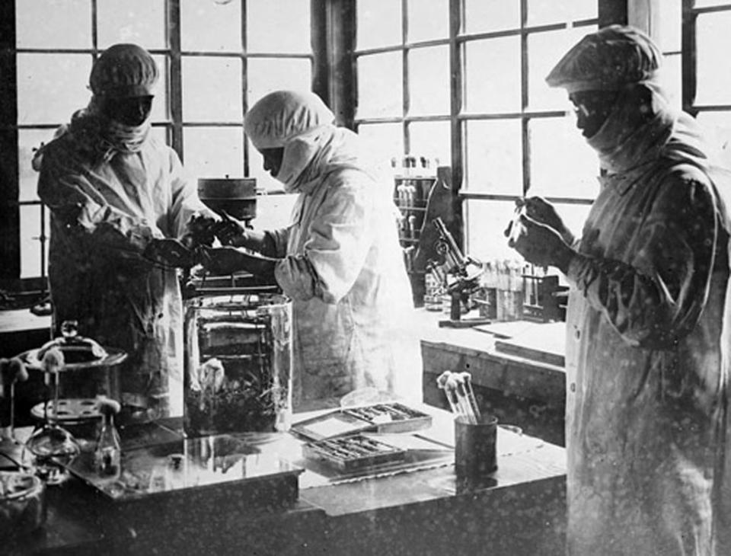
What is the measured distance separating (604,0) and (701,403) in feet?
5.94

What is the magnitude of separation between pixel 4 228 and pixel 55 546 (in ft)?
9.73

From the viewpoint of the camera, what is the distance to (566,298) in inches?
149

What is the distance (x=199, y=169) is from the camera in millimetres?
4797

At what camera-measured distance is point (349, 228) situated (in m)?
2.68

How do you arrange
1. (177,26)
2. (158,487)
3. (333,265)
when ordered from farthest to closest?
(177,26)
(333,265)
(158,487)

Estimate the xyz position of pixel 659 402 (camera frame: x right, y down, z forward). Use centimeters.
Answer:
(57, 24, 204)

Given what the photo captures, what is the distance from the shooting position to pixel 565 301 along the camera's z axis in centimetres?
379

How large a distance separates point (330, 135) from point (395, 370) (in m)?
0.69

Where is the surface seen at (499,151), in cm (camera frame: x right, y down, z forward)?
(53, -50, 419)

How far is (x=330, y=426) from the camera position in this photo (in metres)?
2.16

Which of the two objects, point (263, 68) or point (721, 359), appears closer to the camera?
point (721, 359)

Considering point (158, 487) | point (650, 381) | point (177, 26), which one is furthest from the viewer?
point (177, 26)

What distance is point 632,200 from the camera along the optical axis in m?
2.10

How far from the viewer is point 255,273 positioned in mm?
2707

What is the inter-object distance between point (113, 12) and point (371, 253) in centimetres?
219

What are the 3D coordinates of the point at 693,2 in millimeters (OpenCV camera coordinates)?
(968, -813, 3133)

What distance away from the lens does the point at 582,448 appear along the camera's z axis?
2180 millimetres

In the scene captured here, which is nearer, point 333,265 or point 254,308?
point 254,308

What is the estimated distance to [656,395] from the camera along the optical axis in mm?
2043

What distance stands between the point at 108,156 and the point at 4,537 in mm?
1694

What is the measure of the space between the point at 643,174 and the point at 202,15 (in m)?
3.06
